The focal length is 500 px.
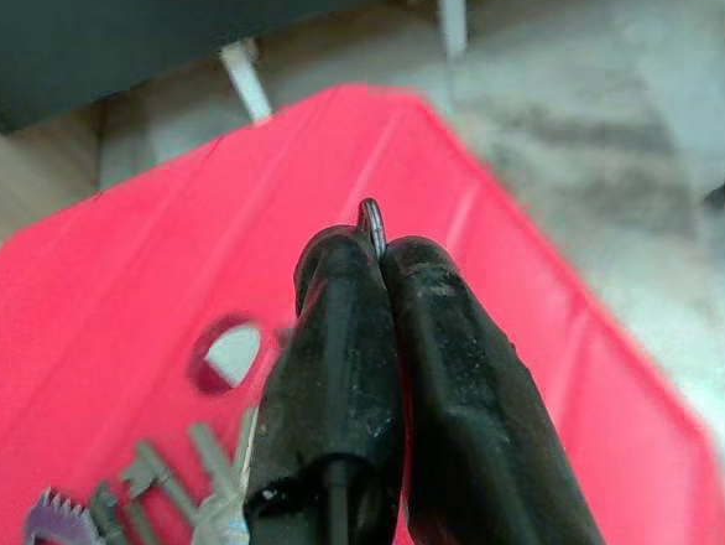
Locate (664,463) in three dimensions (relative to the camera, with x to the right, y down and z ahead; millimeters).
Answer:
(78, 49, 128)

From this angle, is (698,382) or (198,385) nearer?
(198,385)

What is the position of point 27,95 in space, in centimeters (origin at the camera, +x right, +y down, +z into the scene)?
(-51.5, -27.1, 75.8)

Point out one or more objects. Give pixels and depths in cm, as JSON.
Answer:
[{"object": "keys", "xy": [222, 519], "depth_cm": 14.1}]

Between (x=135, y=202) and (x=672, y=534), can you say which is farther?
(x=135, y=202)

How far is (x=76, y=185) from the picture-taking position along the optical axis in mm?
879

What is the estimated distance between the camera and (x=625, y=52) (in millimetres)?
849

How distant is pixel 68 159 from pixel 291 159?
83.2 cm

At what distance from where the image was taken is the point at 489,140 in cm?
82.7

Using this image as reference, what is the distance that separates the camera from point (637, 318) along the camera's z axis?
60.6cm

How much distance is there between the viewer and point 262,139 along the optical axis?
0.247 meters

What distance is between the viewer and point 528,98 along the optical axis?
0.852 meters

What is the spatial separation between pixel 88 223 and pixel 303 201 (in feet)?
0.372

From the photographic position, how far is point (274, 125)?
0.822 ft

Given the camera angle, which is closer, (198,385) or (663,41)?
(198,385)

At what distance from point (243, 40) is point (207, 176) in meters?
0.625

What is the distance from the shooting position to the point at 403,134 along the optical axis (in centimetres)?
22.4

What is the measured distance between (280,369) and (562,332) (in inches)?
4.61
